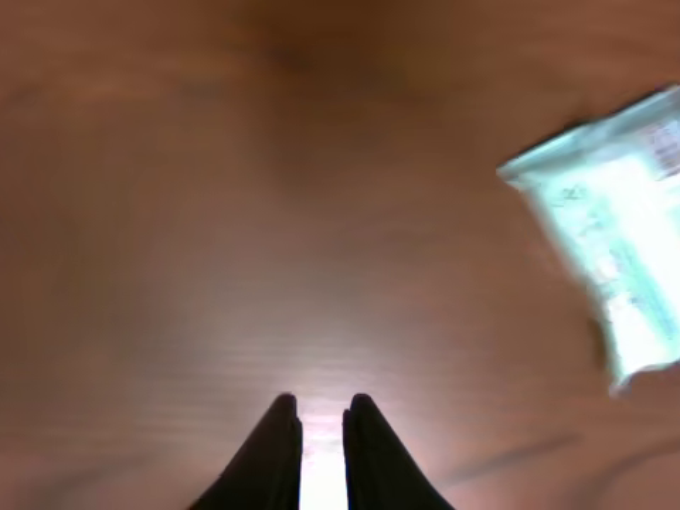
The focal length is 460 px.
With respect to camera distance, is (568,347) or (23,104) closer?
(23,104)

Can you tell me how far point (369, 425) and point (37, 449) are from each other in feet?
0.776

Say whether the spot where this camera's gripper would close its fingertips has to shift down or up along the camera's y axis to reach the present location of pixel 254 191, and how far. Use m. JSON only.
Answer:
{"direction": "up", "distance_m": 0.065}

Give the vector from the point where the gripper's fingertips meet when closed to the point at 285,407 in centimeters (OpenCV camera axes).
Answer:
(-0.4, -0.5, -1.0)

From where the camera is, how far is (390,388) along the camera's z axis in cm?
24.0

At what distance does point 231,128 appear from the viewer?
219mm

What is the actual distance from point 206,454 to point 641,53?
0.974 feet

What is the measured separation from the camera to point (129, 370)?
0.230 meters

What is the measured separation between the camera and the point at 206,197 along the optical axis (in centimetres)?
22.2

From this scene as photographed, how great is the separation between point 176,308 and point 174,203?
0.172 ft

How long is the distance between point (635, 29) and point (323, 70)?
152mm

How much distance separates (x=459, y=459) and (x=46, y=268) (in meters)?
0.235

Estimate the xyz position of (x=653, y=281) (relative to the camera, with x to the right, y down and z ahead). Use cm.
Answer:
(14.3, 1.2, 21.6)

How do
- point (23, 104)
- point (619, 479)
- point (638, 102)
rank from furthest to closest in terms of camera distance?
point (619, 479) → point (638, 102) → point (23, 104)

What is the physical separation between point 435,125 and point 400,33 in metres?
0.046

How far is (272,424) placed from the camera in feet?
0.254

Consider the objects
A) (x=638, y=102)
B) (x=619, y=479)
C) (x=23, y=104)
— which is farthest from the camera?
(x=619, y=479)

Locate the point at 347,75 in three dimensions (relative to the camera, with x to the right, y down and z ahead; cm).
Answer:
(0.3, -8.6, 22.0)

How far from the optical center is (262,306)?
230mm

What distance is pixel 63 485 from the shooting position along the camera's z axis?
0.234 meters

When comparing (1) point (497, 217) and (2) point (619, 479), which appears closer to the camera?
(1) point (497, 217)

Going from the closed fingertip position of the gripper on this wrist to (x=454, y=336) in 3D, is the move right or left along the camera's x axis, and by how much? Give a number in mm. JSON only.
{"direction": "right", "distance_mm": 64}

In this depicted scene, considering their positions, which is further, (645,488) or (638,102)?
(645,488)

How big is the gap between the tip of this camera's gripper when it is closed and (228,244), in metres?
0.145

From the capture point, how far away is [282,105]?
22.0 cm

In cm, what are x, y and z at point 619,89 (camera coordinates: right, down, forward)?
(13.7, -8.1, 23.0)

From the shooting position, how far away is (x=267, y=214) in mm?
225
